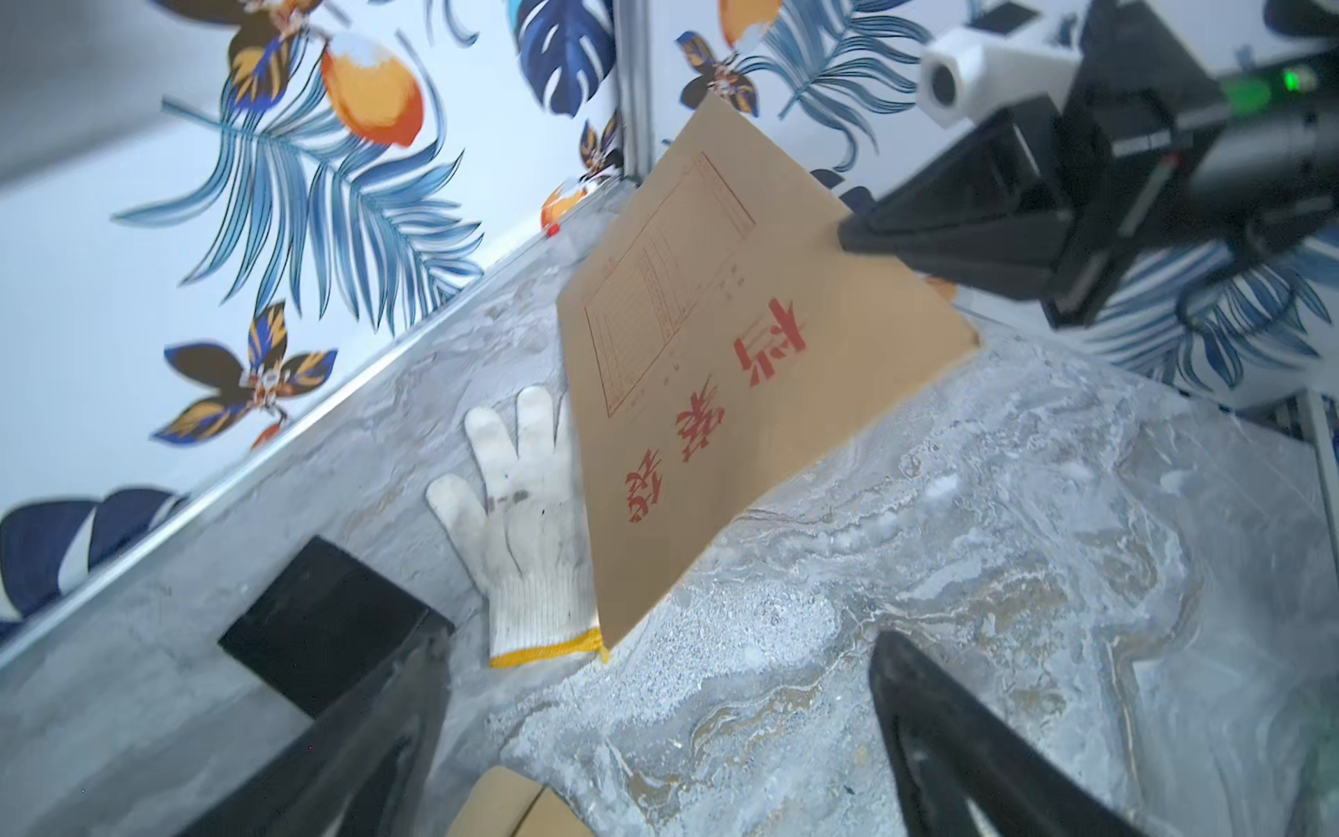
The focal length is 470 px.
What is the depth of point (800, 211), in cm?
24.9
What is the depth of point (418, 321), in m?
0.48
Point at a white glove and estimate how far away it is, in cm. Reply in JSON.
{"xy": [523, 550], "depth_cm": 33.3}
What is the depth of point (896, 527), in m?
0.35
